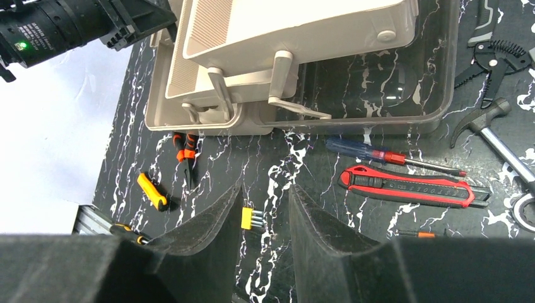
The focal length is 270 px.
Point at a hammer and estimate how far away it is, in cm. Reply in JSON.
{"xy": [476, 121], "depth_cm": 28.6}
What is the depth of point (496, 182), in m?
0.280
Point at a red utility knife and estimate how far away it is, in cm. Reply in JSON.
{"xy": [435, 190], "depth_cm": 30.1}
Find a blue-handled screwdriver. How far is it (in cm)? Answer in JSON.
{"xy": [351, 148], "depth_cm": 35.9}
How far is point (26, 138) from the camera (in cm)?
65.4
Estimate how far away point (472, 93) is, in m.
0.305
